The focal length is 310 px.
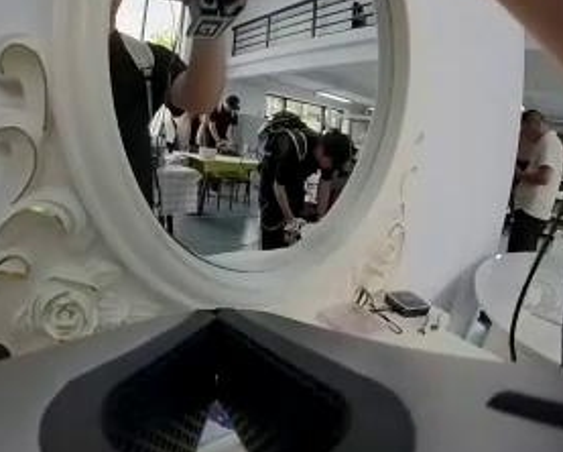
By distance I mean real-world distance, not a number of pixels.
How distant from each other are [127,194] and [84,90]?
9.2 cm

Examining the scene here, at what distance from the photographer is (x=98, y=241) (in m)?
0.239

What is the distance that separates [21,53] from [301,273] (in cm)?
40.4

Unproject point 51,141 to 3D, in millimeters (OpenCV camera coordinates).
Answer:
(-172, -59, 184)

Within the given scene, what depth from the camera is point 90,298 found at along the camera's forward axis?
24.6cm

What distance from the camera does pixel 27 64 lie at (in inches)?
5.86

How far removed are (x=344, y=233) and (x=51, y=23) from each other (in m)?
0.456

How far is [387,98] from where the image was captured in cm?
49.2

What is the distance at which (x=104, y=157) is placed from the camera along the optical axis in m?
0.210

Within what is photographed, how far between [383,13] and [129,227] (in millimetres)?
514

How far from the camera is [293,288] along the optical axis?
42.6 cm

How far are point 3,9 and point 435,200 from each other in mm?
783

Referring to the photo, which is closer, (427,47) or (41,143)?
(41,143)

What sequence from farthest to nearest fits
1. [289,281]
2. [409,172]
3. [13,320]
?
[409,172] → [289,281] → [13,320]

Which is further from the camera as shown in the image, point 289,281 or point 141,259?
point 289,281

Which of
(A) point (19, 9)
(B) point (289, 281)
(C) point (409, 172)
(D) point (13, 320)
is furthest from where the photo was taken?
(C) point (409, 172)

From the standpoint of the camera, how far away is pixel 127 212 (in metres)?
0.238

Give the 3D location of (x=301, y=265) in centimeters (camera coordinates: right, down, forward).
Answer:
(2.9, 5.6, 44.6)

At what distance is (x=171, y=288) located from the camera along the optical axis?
29.4 centimetres

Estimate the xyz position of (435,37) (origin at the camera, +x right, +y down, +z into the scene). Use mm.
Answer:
(307, -335, 498)

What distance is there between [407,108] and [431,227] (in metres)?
0.331

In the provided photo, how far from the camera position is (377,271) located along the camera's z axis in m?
0.557

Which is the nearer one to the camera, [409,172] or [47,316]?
[47,316]
